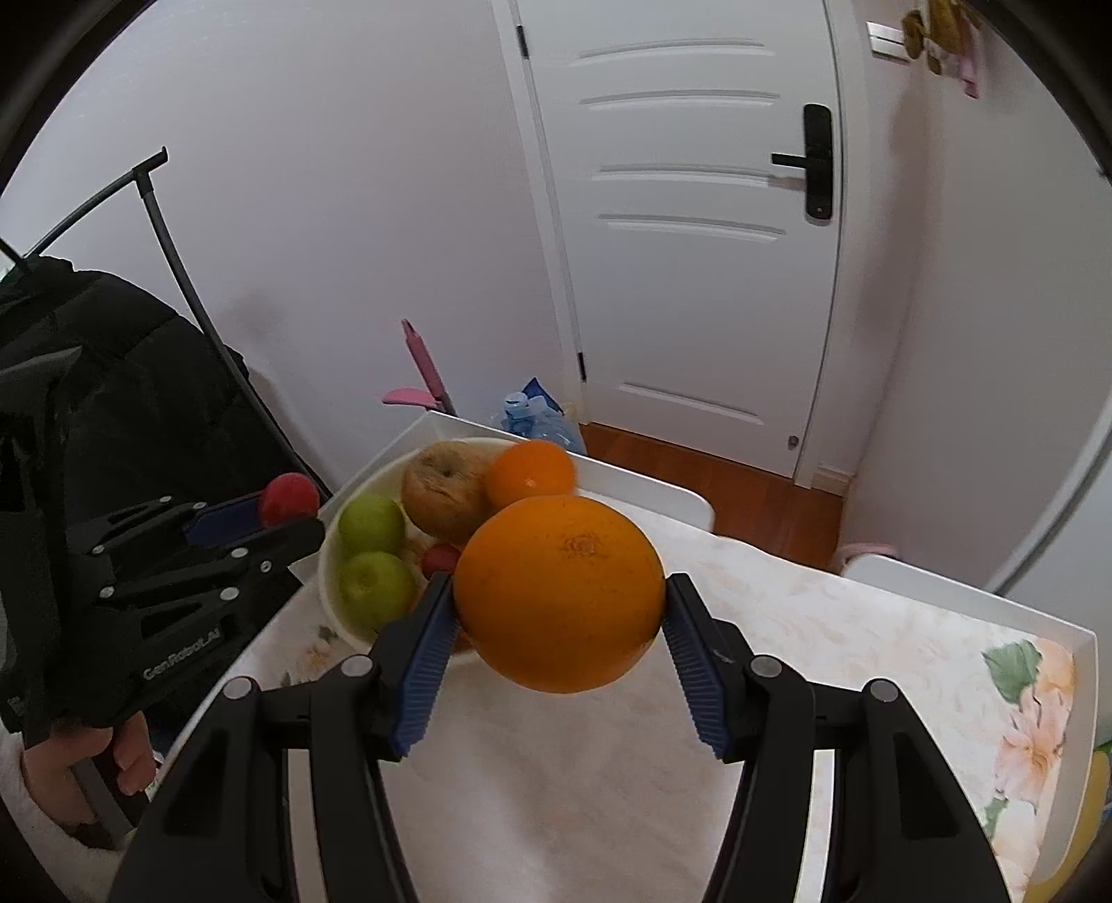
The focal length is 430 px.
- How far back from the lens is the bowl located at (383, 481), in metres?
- 0.347 m
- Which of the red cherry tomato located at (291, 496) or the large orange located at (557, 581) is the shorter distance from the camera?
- the large orange
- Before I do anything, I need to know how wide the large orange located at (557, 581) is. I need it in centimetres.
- 5.4 cm
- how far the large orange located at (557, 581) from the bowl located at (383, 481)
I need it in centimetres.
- 29.2 cm
